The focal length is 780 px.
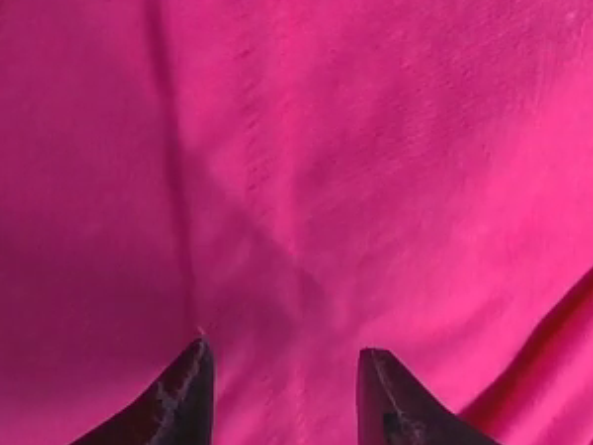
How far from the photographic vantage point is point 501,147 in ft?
0.555

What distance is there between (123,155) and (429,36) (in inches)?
2.50

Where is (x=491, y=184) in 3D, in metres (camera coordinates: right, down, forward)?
(0.043, -0.008, 0.172)

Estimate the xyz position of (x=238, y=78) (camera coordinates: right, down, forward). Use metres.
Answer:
(-0.010, -0.025, 0.134)

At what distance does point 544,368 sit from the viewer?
0.208 meters

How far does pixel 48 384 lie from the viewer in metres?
0.141

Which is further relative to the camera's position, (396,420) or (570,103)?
(570,103)

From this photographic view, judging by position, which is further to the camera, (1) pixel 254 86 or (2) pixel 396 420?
(1) pixel 254 86

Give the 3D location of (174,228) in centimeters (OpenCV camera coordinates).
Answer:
(-2.2, 0.1, 14.0)

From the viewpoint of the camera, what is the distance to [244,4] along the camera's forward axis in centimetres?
12.9

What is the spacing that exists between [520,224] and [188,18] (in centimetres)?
9.6

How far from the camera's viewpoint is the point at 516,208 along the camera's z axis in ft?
0.586

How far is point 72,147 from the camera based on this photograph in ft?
0.406

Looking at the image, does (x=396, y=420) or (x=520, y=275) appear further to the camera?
(x=520, y=275)

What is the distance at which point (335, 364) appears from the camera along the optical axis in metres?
0.174

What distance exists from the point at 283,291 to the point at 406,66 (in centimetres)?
5.1

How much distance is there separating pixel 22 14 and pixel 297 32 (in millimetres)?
47

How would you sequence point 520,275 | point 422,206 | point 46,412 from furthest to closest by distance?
1. point 520,275
2. point 422,206
3. point 46,412

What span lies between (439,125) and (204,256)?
0.181 feet

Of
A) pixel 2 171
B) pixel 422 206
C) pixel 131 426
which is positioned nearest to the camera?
pixel 131 426

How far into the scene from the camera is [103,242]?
0.440ft

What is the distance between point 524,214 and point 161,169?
0.297 feet

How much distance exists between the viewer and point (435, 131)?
16.0 centimetres
